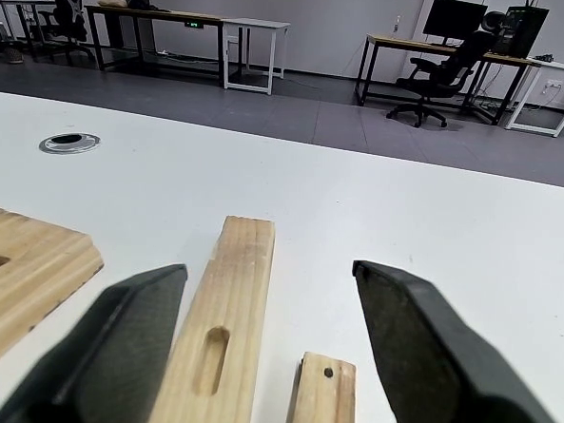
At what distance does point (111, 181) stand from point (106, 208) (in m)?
0.05

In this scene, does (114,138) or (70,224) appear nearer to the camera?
(70,224)

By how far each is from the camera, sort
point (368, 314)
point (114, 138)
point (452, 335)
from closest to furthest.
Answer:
1. point (452, 335)
2. point (368, 314)
3. point (114, 138)

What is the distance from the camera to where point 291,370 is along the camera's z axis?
5.46 inches

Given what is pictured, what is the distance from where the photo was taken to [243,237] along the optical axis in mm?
179

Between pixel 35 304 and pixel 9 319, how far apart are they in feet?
0.04

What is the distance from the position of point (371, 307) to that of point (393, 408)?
26 millimetres

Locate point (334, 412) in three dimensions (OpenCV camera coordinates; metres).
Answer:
(0.021, 0.080, 0.109)

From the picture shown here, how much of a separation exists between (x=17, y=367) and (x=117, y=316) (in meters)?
0.12

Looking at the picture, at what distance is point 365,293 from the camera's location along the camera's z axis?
0.297 feet

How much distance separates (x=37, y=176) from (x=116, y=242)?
0.14m

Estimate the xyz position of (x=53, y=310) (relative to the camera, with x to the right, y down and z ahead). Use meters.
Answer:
(-0.126, 0.054, 0.154)

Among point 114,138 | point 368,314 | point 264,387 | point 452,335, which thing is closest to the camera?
point 452,335

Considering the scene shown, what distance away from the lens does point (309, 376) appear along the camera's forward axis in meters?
0.12

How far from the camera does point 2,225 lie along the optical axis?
0.553 ft

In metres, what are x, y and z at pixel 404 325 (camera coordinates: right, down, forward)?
(0.029, 0.027, 0.066)

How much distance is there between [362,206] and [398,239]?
0.05 meters

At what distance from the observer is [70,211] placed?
23.2cm

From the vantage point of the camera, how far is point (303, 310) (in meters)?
0.17

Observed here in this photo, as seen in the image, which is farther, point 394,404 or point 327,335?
point 327,335

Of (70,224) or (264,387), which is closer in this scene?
(264,387)

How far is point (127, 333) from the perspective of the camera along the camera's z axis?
6.2 centimetres

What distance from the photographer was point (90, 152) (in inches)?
12.28
